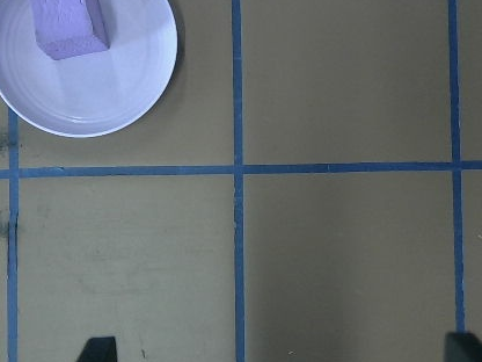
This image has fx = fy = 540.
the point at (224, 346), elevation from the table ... 0 centimeters.
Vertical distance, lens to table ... 58 centimeters.
